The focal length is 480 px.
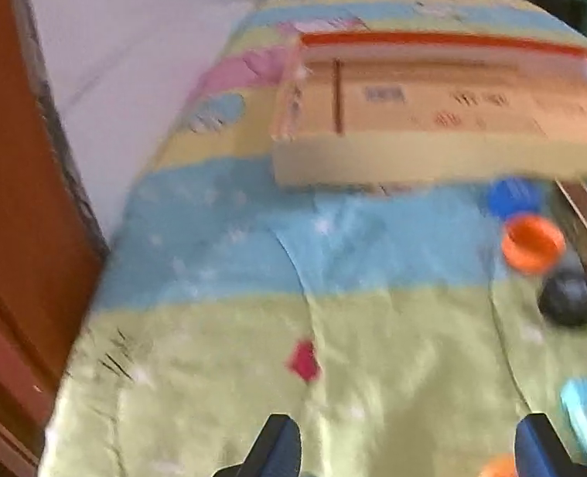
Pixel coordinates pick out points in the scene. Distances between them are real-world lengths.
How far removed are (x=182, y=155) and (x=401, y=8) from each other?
0.49m

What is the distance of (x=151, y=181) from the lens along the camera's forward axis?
0.31 meters

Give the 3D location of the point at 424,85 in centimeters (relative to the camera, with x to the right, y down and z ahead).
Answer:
(10.0, -12.7, 36.5)

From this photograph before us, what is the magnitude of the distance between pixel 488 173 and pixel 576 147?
57 mm

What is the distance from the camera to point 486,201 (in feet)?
0.82

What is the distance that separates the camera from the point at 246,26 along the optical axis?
2.073 ft

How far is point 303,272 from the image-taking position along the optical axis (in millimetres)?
223

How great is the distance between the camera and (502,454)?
14.1 centimetres

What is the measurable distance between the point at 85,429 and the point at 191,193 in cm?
15.6

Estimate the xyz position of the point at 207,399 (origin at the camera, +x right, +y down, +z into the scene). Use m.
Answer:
(-0.035, 0.060, 0.175)

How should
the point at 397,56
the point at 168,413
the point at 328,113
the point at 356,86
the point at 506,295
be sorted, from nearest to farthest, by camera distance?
the point at 168,413, the point at 506,295, the point at 328,113, the point at 356,86, the point at 397,56

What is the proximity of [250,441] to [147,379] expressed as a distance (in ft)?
0.18

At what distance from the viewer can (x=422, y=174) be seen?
0.869ft

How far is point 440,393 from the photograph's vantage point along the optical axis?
165 mm

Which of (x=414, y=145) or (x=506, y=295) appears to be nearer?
(x=506, y=295)

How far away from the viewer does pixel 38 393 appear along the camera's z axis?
215 mm

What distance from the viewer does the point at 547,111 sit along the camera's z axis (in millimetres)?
331

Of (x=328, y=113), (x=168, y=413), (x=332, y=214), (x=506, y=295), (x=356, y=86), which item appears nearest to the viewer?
(x=168, y=413)

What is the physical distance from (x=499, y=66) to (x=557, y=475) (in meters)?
0.44

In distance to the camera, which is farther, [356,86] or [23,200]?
[356,86]

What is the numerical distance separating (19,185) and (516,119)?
324mm

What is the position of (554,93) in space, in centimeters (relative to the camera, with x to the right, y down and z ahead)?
(22.1, -13.7, 36.2)

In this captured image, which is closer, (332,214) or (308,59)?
(332,214)
